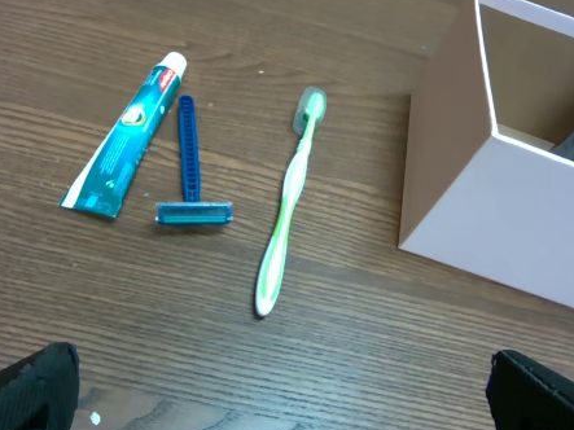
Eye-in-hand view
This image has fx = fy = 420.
Pixel x=64, y=161 lies at roughly 256 mm from the camera.
The camera depth at pixel x=22, y=381 is 75 mm.
From where the picture was taken, pixel x=125, y=188 is about 245 mm away.
Taking depth into account, pixel x=64, y=161 and pixel x=125, y=188 are 47 mm apart.
Of pixel x=515, y=167 and pixel x=384, y=48, the lower depth value goes to pixel x=515, y=167.
